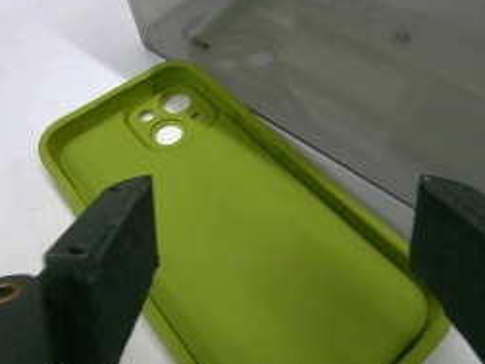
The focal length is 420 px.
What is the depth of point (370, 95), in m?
0.182
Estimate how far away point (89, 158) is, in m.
0.172
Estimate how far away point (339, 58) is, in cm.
19.7
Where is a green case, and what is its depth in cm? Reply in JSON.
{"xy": [297, 318], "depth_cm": 13.1}
